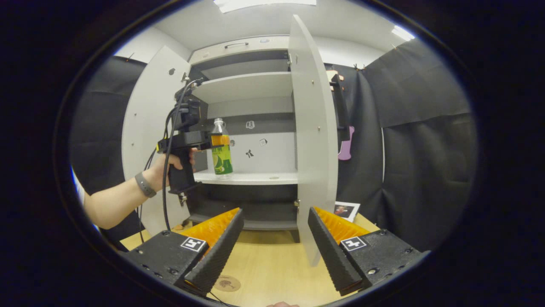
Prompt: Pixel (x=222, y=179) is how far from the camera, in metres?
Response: 0.487 m

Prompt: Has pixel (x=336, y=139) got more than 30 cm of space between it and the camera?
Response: no

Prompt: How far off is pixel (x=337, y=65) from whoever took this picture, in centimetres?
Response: 87.0 cm

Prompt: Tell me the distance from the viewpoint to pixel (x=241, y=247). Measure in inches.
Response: 18.3 in

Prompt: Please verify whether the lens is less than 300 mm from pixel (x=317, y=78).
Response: yes

